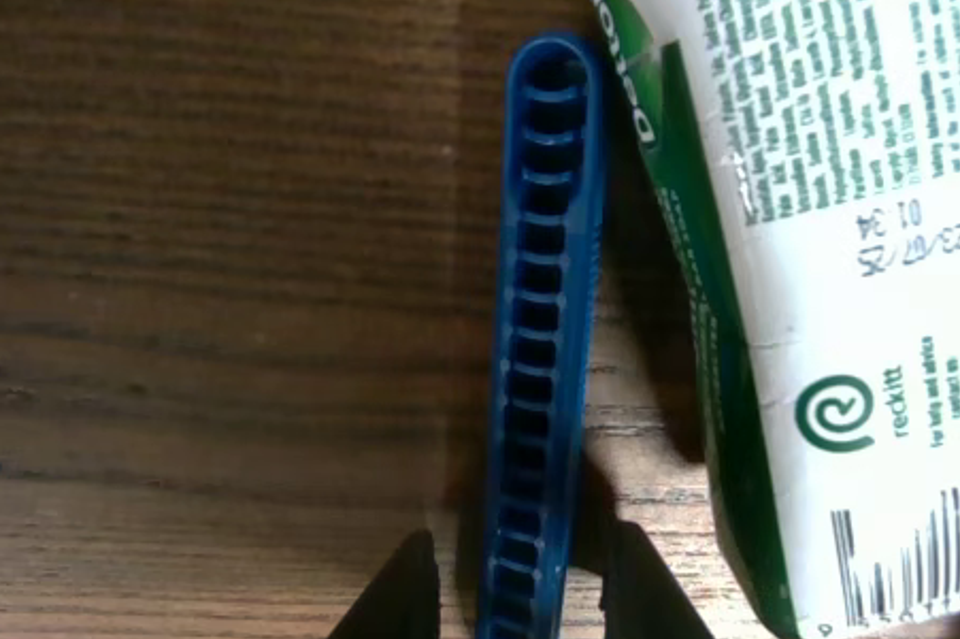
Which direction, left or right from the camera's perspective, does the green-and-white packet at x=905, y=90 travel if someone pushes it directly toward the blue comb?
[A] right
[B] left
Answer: [B]
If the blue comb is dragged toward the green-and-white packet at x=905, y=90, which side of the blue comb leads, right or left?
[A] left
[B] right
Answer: [B]
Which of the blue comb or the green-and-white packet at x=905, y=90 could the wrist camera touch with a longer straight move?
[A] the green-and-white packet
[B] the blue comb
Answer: [B]
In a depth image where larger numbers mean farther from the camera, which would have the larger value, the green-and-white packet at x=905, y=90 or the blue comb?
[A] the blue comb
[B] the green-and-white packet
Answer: [A]
